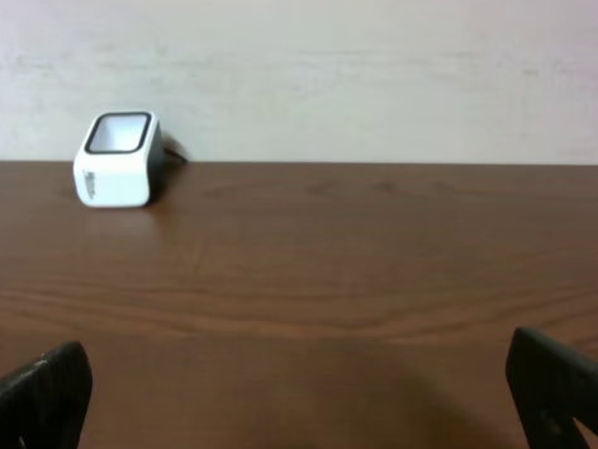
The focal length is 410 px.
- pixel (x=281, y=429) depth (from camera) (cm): 25.8
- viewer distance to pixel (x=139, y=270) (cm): 39.5
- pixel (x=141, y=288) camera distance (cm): 37.2
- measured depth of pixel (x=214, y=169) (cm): 59.6
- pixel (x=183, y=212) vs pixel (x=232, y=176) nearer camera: pixel (x=183, y=212)
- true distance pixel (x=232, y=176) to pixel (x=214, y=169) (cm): 3.9
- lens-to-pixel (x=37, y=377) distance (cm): 7.3
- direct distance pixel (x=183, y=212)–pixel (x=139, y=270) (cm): 11.4
